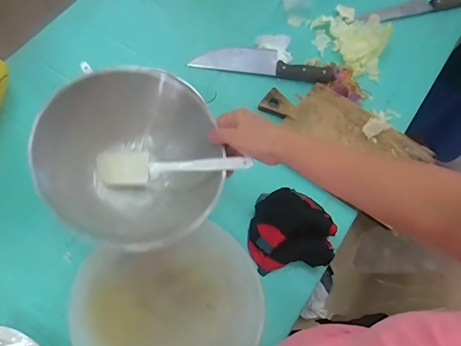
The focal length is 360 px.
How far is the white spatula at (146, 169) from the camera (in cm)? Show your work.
Opposite edges: (96, 167), (250, 167)
Actual size: about 21.4 cm
Size in pixels = 250 - 96 = 154 px
Distance = focal length * actual size / size in pixels = 360 * 21.4 / 154 = 50.0 cm
